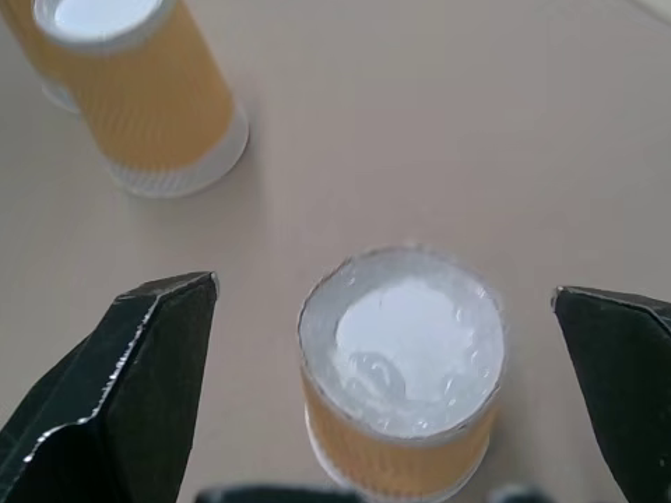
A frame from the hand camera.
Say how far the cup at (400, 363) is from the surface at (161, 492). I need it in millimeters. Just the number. 74
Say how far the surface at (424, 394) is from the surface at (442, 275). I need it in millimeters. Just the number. 33
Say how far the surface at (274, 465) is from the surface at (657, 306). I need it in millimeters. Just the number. 154
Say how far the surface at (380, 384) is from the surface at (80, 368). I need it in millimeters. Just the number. 82
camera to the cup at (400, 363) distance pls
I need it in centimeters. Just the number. 13.3
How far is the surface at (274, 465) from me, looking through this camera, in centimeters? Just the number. 19.6
